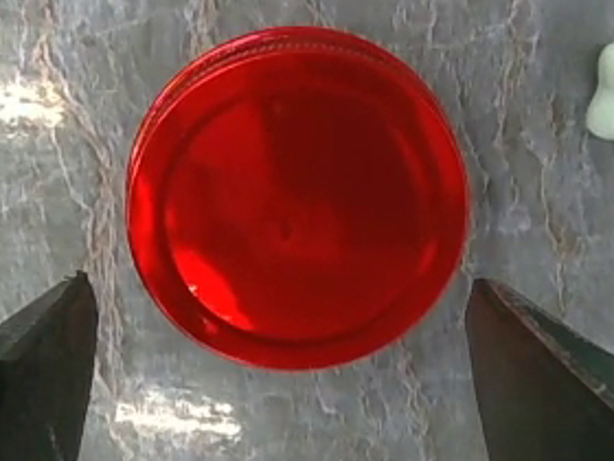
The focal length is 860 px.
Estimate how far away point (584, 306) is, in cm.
17.8
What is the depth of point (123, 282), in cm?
17.0
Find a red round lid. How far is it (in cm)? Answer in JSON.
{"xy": [294, 167], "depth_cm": 14.7}
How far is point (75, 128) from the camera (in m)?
0.160
